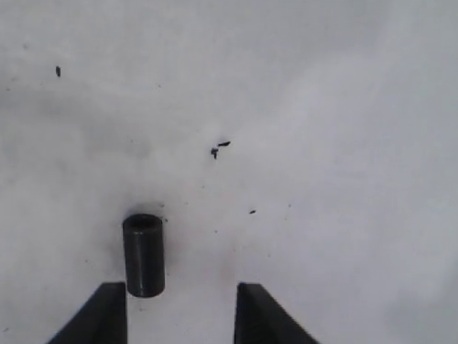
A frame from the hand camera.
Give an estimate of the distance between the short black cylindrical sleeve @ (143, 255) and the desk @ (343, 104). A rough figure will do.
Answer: ~5 inches
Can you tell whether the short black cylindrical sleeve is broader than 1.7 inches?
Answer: Nope
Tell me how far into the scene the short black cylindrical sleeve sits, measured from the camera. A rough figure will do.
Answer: ~7 inches
